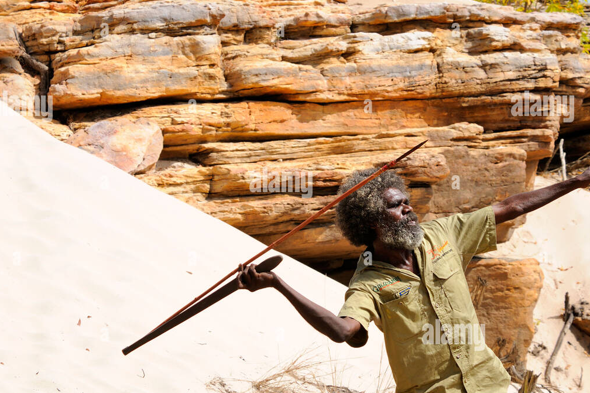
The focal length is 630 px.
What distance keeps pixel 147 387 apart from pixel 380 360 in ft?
6.94

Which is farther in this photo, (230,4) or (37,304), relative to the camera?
(230,4)

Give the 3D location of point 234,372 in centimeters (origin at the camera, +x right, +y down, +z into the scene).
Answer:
(-39, 113, 406)

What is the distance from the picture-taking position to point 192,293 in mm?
5224

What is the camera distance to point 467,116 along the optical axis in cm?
973

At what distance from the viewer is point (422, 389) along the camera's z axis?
8.64 ft

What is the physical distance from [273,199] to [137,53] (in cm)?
288

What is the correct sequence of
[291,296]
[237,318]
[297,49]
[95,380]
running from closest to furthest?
1. [291,296]
2. [95,380]
3. [237,318]
4. [297,49]

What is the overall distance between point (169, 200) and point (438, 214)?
398 centimetres

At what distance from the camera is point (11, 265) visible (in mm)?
4404

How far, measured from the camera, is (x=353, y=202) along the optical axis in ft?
9.92

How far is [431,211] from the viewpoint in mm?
9098

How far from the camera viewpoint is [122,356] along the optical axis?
12.5 ft

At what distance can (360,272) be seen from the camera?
279 centimetres

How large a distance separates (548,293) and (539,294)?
267 mm

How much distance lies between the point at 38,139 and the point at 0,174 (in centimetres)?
122

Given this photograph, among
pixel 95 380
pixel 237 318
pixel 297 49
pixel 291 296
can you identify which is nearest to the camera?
pixel 291 296

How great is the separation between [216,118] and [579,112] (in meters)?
7.70

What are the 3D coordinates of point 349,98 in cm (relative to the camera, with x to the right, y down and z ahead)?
(78, -141, 919)

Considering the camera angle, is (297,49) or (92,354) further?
(297,49)

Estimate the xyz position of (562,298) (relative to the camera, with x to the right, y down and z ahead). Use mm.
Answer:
(4331, 1653, 10340)

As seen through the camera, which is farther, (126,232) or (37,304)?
(126,232)

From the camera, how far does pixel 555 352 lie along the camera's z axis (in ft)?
31.9
